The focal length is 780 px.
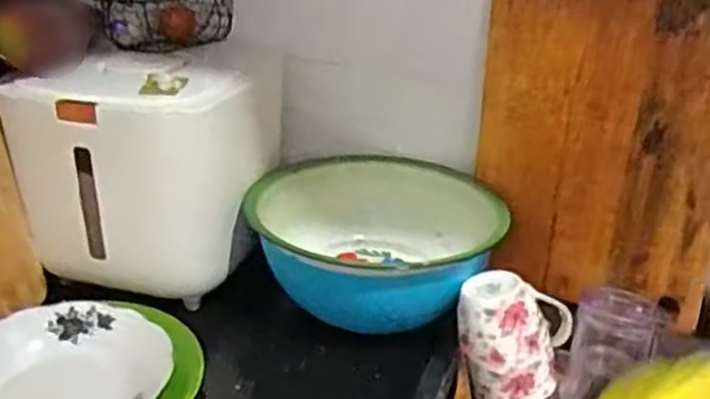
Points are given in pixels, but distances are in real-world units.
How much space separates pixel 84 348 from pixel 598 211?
54.9cm

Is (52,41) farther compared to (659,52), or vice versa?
(52,41)

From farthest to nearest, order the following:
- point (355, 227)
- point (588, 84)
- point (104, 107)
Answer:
point (355, 227) > point (588, 84) > point (104, 107)

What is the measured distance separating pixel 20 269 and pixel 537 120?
57.7 centimetres

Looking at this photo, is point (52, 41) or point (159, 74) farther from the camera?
point (52, 41)

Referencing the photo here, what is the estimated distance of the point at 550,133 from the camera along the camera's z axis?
84.0 cm

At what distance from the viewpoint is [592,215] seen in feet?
2.80

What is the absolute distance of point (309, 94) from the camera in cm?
94.2

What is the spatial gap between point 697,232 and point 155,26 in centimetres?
61.8

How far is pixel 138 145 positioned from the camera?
75.7 centimetres

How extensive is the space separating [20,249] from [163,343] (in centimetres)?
21.1

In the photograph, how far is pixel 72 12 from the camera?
882 mm

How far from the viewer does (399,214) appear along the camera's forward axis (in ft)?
2.94

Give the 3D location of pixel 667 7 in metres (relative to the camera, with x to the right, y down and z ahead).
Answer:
(0.297, -0.184, 0.757)

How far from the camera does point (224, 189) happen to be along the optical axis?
31.06 inches

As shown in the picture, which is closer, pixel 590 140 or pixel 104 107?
pixel 104 107

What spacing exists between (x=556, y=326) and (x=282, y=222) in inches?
12.03

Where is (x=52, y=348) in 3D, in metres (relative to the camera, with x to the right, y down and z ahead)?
(-0.296, 0.146, 0.747)

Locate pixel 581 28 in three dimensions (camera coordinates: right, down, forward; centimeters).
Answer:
(22.9, -17.5, 79.9)

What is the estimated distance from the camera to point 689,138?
2.537ft

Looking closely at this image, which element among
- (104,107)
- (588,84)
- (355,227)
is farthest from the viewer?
(355,227)

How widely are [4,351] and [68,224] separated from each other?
0.14 metres

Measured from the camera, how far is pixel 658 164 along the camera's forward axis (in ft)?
2.62
